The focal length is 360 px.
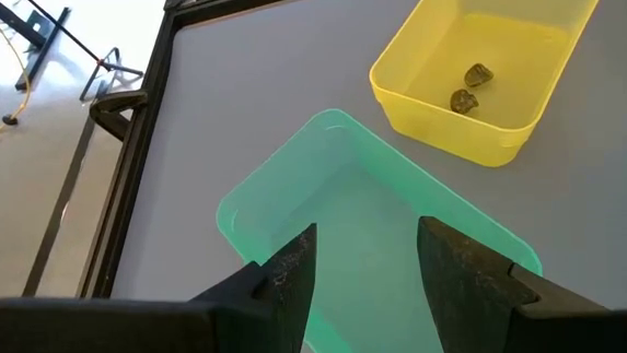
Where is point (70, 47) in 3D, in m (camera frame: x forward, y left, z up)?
(2.275, 1.535, 0.817)

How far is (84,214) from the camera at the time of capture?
1.577 m

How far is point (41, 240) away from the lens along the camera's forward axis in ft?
5.195

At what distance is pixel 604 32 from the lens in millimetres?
304

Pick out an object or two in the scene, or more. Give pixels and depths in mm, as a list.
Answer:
- yellow bin (488,62): 326 mm
- green bin (346,210): 302 mm

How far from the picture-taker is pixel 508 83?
0.309 meters

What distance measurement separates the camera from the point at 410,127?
0.968 ft

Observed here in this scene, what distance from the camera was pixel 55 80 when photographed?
2.151 metres

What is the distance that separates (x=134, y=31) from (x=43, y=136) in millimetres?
791

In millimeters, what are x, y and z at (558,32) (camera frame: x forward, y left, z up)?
(317, -228, 135)

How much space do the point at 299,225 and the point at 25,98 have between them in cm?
254.3

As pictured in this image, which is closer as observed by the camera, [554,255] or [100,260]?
[554,255]

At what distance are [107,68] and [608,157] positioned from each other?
7.593 ft

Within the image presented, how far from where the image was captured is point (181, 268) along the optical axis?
327 mm

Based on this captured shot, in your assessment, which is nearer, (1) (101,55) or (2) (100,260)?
(2) (100,260)

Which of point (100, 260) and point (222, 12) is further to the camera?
point (222, 12)

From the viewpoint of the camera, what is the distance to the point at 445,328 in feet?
0.276

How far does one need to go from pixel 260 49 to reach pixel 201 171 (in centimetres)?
16.8
